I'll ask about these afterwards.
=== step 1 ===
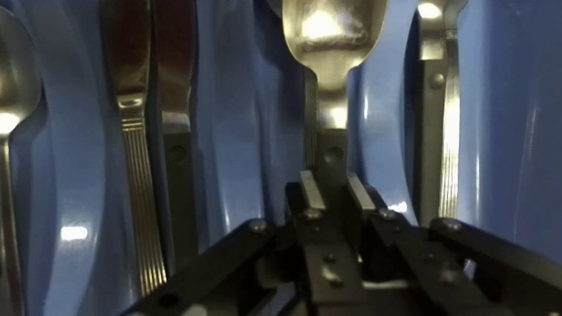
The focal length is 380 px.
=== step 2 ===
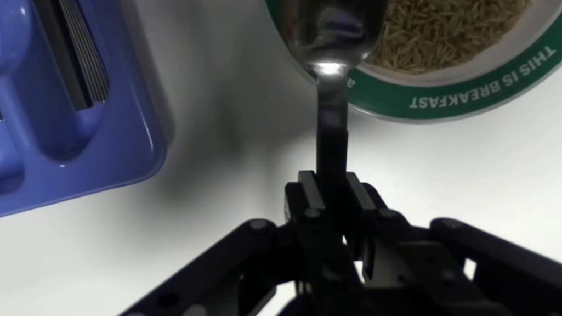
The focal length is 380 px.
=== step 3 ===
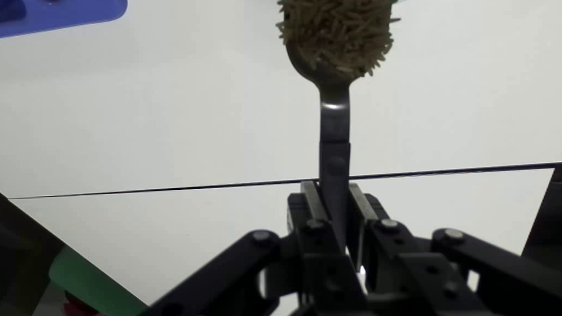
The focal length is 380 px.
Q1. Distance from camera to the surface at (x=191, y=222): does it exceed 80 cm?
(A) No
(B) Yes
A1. A

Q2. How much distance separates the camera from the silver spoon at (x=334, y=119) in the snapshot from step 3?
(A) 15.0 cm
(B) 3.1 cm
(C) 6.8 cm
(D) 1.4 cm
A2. A

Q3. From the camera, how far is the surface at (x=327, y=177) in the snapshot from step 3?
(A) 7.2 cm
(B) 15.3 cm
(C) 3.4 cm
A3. B

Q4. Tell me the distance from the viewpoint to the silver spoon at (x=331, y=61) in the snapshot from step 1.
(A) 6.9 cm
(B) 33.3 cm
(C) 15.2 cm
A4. C

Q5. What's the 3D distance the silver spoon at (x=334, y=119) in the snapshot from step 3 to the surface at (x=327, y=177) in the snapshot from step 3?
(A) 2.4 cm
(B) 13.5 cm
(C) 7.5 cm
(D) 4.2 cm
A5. A

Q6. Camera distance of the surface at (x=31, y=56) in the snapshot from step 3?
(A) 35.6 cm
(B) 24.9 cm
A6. A

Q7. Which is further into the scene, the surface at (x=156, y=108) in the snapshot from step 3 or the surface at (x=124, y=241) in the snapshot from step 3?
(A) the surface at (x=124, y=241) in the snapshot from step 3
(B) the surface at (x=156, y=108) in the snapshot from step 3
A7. A

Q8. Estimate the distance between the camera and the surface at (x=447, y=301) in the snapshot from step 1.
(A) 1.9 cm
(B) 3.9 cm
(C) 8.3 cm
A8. C

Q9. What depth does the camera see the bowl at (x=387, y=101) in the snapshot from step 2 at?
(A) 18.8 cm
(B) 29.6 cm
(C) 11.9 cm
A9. A

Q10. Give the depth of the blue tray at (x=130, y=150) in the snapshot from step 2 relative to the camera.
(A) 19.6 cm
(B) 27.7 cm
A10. A

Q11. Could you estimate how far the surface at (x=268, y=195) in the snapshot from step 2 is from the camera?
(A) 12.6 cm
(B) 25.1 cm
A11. B

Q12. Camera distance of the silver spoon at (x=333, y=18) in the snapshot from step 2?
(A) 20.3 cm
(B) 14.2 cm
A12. B

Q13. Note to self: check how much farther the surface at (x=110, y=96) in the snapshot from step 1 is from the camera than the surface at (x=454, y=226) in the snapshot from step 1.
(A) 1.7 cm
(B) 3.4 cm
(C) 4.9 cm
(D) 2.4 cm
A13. B

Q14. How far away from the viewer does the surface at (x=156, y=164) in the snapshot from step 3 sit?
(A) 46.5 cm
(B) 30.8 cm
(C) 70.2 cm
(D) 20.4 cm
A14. A

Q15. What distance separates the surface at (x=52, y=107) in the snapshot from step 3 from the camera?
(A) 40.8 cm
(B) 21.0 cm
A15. A

